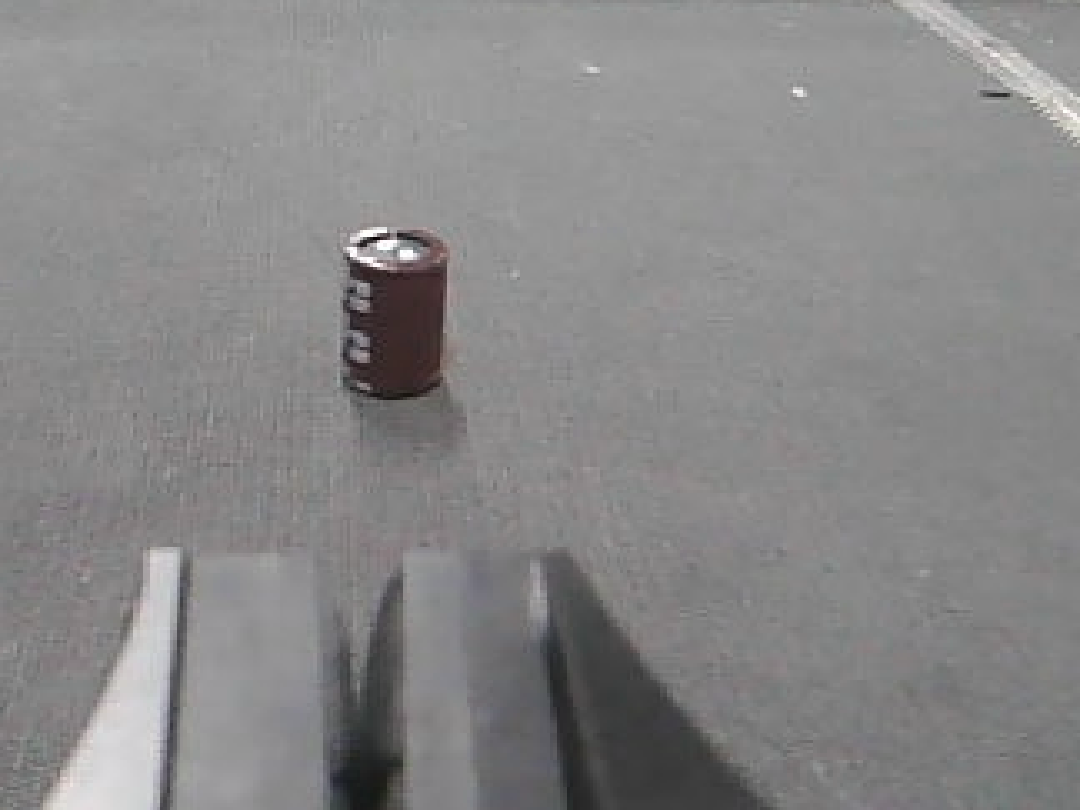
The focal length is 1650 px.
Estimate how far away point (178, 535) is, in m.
0.41
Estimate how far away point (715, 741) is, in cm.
36.0
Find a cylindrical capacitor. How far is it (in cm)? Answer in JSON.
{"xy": [395, 265], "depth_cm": 46.4}
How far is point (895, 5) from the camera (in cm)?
89.1
